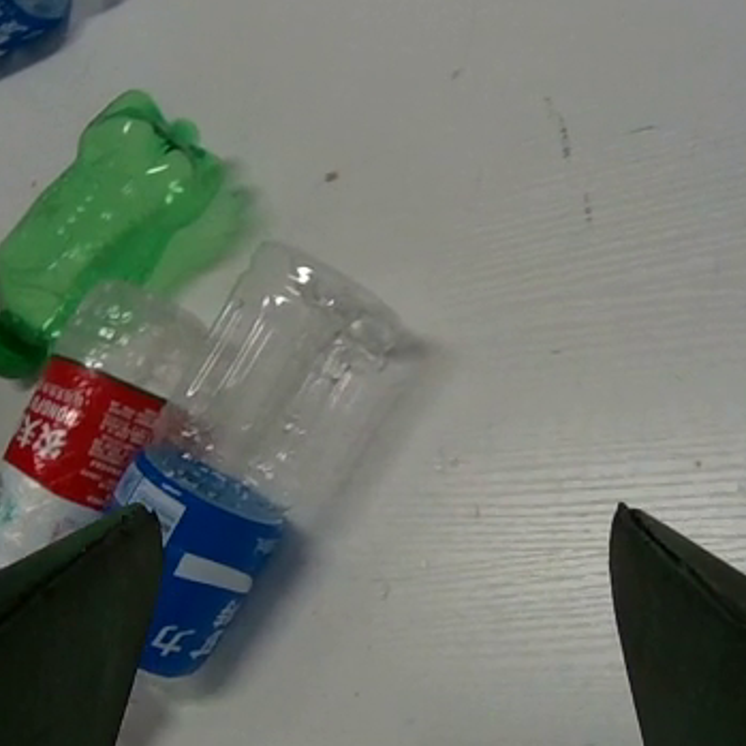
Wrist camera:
Suppose a check flags an error unless the green bottle @ <142, 180> sits right of the gripper from the camera's view. Would the check pass?
1. no
2. yes
1
If the image were cropped to keep only x < width / 2, would the green bottle @ <142, 180> be cut out?
1. yes
2. no
2
